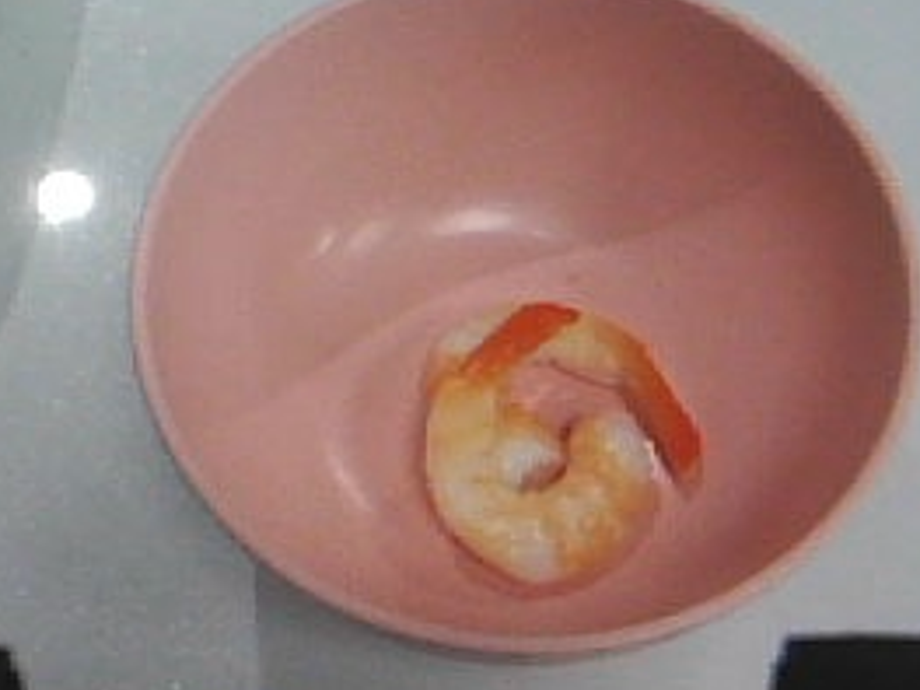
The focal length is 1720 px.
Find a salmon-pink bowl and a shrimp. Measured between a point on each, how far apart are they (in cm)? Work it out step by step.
Salmon-pink bowl: pixel (466, 141), depth ≈ 34.0 cm
Shrimp: pixel (547, 492), depth ≈ 31.7 cm
Difference across the image ≈ 6.8 cm
Depth difference = 34.0 - 31.7 = 2.3 cm
Distance = sqrt(difference across the image^2 + depth difference^2) = sqrt(6.8^2 + 2.3^2) = 7.2 cm
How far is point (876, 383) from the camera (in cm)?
28.8
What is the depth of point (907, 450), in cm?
34.0
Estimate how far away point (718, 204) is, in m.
0.330
